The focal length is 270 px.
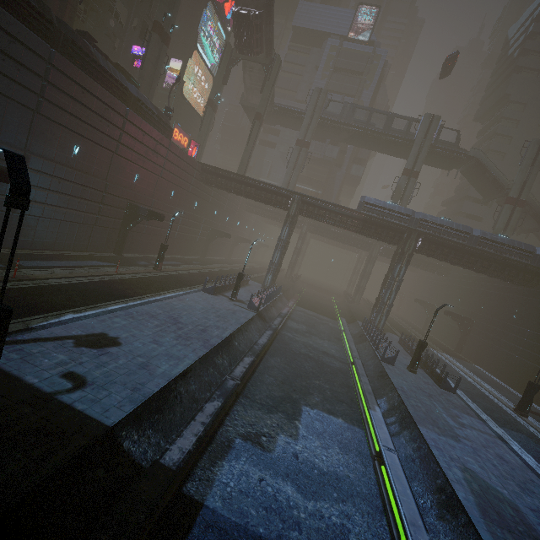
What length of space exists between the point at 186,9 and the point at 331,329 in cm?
4892

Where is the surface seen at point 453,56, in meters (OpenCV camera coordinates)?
(27.61, -32.18, 40.62)

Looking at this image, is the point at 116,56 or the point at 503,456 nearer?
the point at 503,456

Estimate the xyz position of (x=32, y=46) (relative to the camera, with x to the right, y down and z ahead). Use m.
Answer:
(-12.58, -11.82, 14.30)

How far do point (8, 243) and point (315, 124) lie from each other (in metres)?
39.6

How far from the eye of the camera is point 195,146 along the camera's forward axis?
129ft

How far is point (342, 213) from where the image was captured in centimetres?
3050

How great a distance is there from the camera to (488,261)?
28.3 m

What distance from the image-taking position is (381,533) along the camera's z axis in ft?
25.1

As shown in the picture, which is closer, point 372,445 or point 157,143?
point 372,445

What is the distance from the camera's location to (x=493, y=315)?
32.8 meters

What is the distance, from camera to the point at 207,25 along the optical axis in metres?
40.8

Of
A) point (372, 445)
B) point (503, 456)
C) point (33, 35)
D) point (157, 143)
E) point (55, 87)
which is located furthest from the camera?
point (157, 143)

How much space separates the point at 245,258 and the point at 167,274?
43.0 meters

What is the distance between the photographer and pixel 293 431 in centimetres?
1069

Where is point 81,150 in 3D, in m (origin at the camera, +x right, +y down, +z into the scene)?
(-13.22, -8.37, 18.92)

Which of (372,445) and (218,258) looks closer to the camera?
(372,445)

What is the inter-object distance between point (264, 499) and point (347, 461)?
4081 mm

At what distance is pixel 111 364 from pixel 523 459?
18421mm

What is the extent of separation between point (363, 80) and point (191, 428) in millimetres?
64339

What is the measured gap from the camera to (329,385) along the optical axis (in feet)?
52.1

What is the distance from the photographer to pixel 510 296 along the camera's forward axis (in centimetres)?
3084

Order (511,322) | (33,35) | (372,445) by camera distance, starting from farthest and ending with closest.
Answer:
(511,322) → (33,35) → (372,445)
